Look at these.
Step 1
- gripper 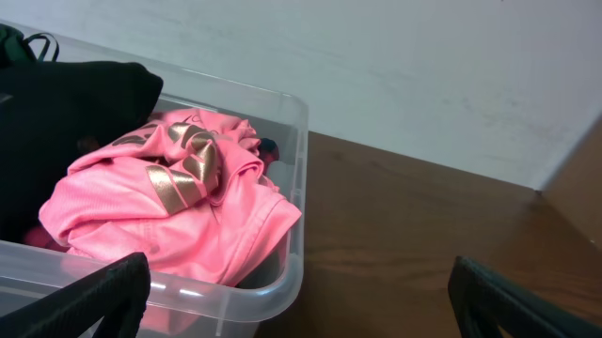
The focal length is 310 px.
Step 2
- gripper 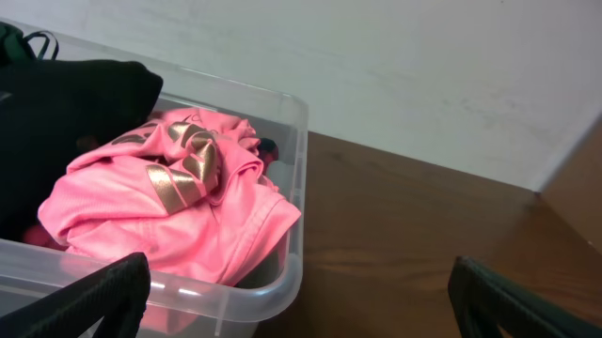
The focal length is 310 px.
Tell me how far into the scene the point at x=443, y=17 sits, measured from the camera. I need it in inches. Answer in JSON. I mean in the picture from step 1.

{"estimate_in": 20.4}

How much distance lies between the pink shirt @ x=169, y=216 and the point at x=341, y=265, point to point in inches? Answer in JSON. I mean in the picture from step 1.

{"estimate_in": 9.1}

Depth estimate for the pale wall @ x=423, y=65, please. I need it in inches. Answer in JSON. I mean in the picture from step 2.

{"estimate_in": 21.9}

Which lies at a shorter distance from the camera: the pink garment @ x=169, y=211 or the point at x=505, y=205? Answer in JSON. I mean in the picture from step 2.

{"estimate": "pink garment @ x=169, y=211"}

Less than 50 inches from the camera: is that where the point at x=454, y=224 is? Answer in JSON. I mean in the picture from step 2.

{"estimate": true}

